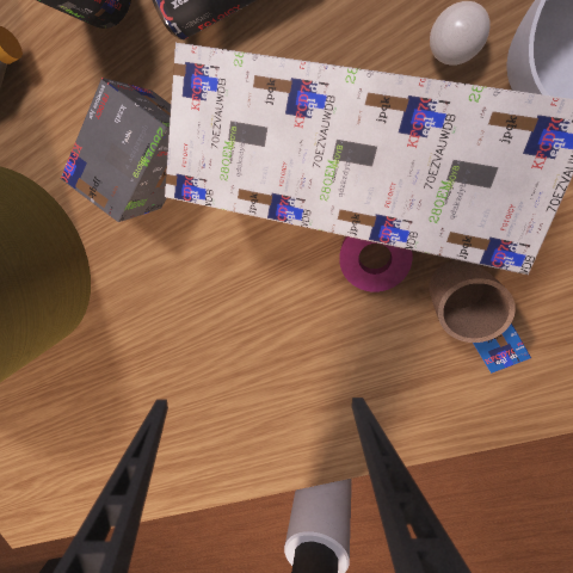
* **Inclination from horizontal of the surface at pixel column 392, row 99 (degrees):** 0
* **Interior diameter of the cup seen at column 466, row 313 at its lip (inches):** 2
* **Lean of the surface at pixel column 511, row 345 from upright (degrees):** 90
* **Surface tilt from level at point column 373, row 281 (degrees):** 1
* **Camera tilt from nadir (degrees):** 22
